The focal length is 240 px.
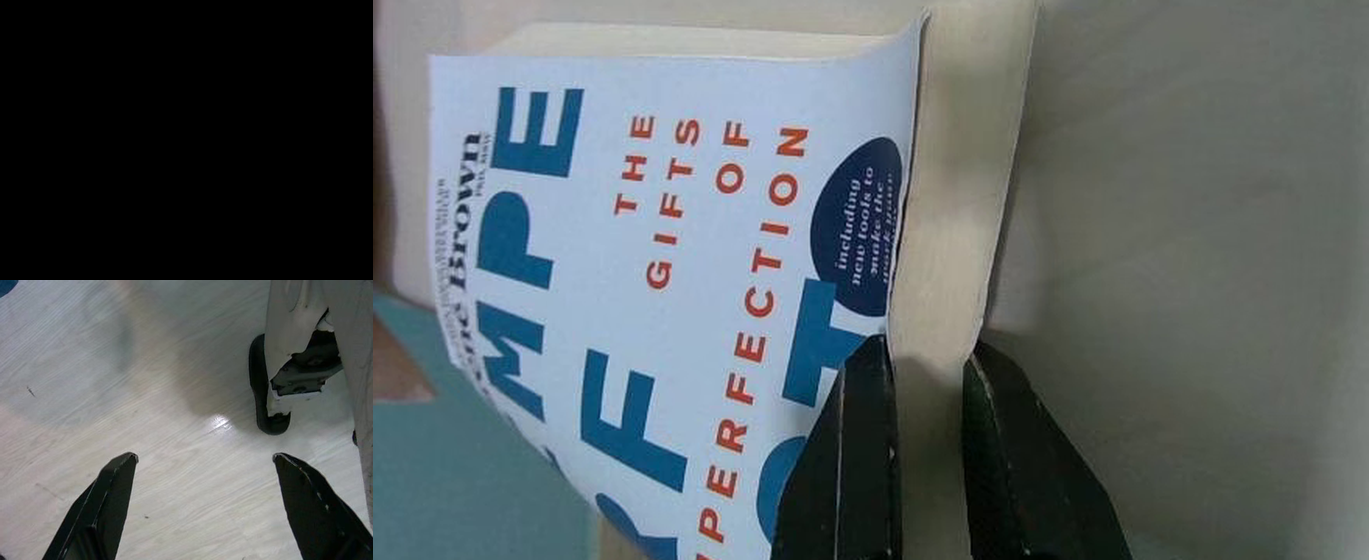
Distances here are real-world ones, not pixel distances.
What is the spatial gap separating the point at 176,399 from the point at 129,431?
121 millimetres

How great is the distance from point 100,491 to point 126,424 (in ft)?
1.416

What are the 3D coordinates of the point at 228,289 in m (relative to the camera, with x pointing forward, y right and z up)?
(0.425, 0.074, 0.237)

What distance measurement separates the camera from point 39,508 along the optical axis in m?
0.557

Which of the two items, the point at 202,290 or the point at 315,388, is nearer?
the point at 315,388

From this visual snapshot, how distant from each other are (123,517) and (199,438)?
41.5cm

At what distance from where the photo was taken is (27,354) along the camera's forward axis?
0.467 m

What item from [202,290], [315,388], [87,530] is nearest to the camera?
[87,530]

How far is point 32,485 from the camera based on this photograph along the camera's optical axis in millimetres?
540

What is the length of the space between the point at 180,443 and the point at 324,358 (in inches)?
13.18

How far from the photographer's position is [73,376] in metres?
0.472

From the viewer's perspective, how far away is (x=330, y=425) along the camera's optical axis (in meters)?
0.479

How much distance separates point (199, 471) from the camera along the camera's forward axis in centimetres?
51.9

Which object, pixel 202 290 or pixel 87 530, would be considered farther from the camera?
pixel 202 290

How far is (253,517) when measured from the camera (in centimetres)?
53.8

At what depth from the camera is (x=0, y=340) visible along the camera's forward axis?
0.465 m

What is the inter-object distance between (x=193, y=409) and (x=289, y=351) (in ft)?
0.938

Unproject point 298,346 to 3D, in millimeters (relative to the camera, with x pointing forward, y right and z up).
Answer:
(202, 95, 63)

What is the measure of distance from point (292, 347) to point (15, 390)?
1.721 ft

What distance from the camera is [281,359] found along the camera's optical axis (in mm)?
234

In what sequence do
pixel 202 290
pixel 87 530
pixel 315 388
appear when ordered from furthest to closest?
pixel 202 290
pixel 315 388
pixel 87 530

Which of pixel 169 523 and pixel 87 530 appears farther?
pixel 169 523

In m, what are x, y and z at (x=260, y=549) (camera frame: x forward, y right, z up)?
(0.558, 0.172, -0.306)
